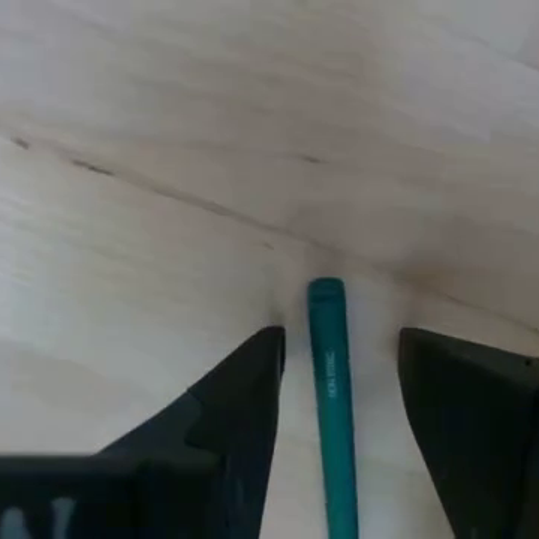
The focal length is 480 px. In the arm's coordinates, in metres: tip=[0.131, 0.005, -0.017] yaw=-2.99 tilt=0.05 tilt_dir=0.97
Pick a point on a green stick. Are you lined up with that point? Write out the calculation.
Green stick: pixel (330, 404)
Going straight down, the gripper lands at: (347, 349)
Gap right in the image ≈ -0.003 m
Gap up in the image ≈ -0.012 m
Image right, in the arm's axes = (cos(yaw), sin(yaw)) = (cos(-2.99), sin(-2.99)) = (-0.989, -0.151)
Image up, in the arm's axes = (-sin(yaw), cos(yaw)) = (0.151, -0.989)
Move = gap right · image right + gap up · image up = -0.003 · (-0.989, -0.151) + (-0.012) · (0.151, -0.989) = (0.001, 0.012) m
New position = tip + move = (0.131, 0.005) + (0.001, 0.012) = (0.132, 0.017) m
Distance to move = √(0.001² + 0.012²) = 0.012 m
Lined up (within 0.02 m)? 0.012 < 0.02, so yes
